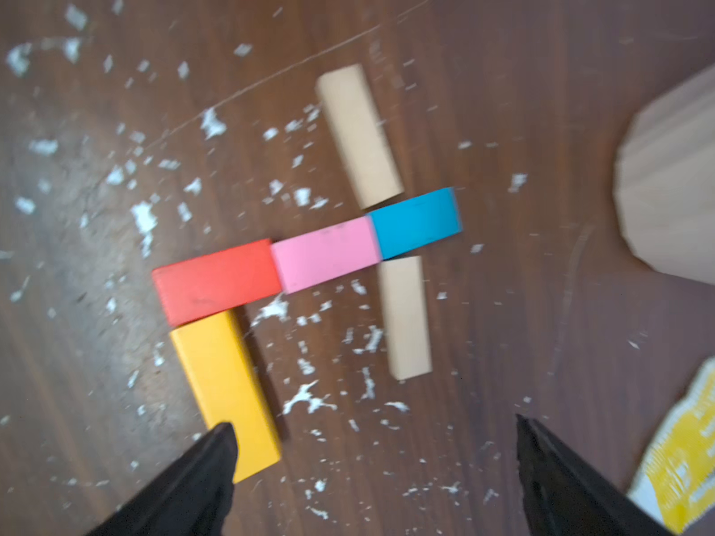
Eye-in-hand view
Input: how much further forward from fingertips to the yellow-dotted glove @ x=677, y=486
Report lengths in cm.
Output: Roughly 12.0cm.
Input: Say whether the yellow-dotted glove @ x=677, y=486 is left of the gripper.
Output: No.
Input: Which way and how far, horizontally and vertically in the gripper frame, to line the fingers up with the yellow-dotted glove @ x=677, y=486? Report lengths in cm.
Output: Right: 31.3cm; down: 23.2cm.
